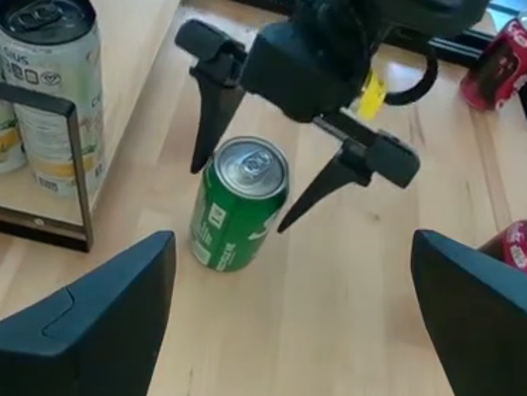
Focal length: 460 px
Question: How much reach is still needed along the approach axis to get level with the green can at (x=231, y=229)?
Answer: 20.5 centimeters

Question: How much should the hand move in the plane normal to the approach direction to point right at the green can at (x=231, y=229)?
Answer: 2.2 centimeters to the left, then 10.1 centimeters down

